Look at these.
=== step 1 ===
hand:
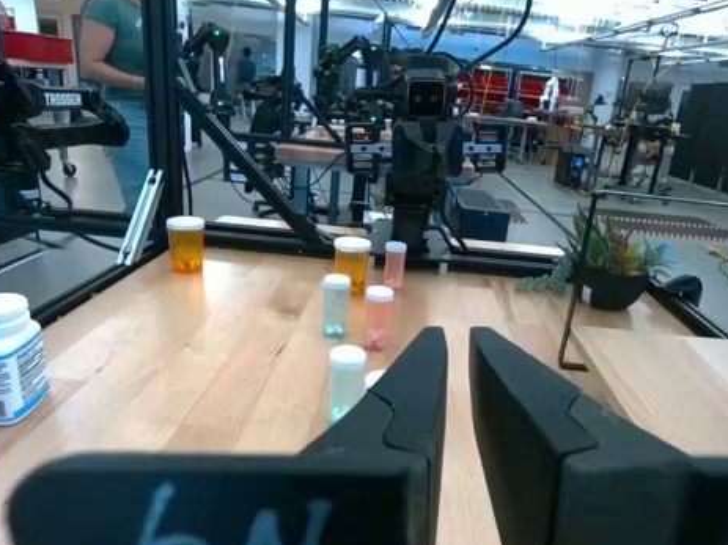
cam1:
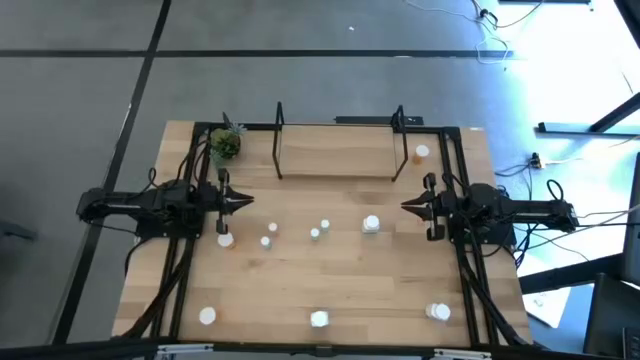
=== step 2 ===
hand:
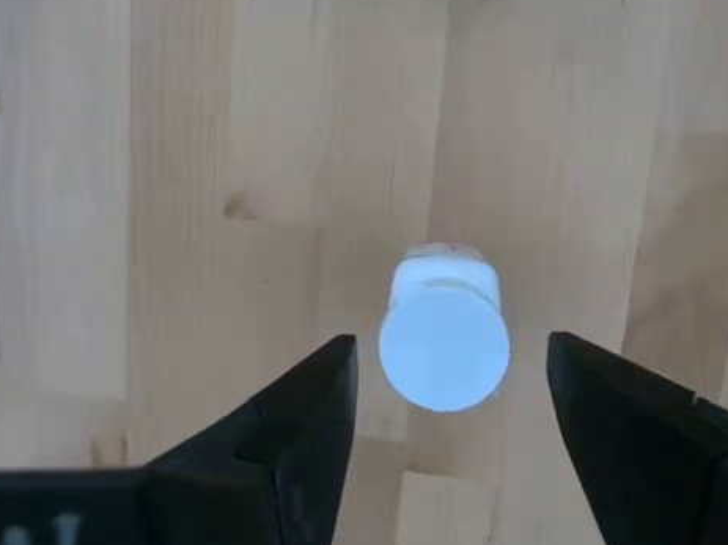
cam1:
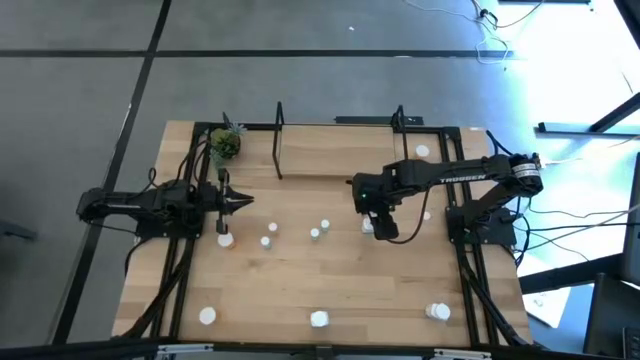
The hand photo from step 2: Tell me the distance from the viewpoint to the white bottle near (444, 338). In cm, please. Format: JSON {"result_cm": 15.1}
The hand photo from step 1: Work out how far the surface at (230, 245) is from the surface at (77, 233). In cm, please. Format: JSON {"result_cm": 23.0}
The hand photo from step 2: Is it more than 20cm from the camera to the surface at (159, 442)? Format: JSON {"result": true}
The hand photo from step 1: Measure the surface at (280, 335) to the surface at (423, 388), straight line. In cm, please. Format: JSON {"result_cm": 46.5}
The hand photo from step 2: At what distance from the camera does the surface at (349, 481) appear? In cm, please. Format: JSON {"result_cm": 25.6}
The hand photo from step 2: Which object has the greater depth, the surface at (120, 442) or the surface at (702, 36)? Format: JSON {"result": "surface at (120, 442)"}
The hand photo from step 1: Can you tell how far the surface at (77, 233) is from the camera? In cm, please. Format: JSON {"result_cm": 80.4}
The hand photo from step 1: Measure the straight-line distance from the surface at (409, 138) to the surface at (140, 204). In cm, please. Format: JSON {"result_cm": 41.0}
